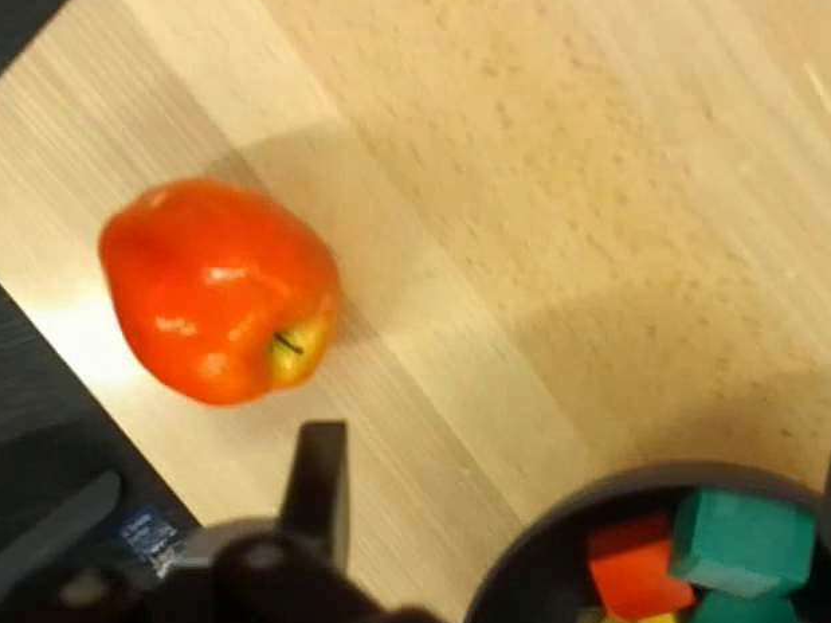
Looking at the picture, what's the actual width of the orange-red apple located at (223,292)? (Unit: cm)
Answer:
It's about 7.6 cm across.
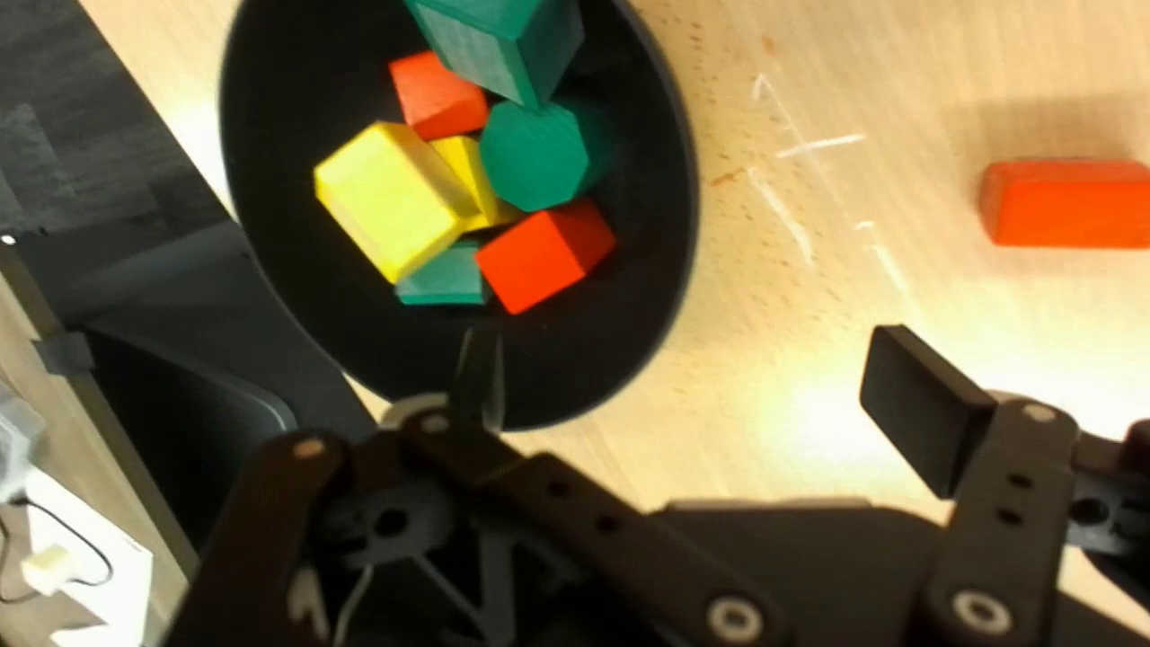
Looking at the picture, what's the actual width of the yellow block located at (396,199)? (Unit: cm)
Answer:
It's about 4.1 cm across.
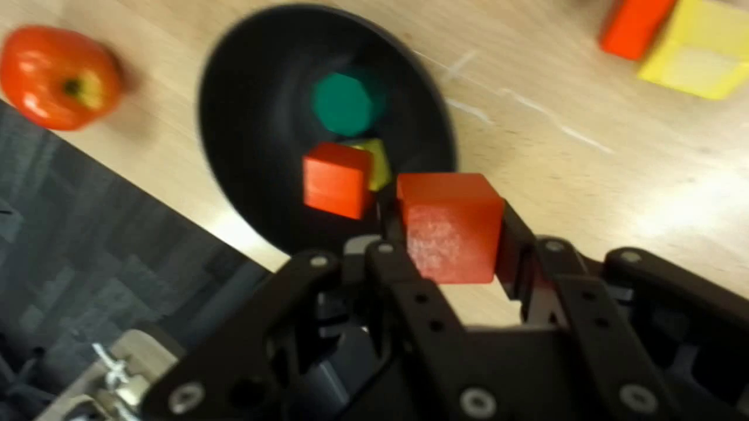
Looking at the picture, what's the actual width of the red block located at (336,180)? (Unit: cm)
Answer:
It's about 4.2 cm across.
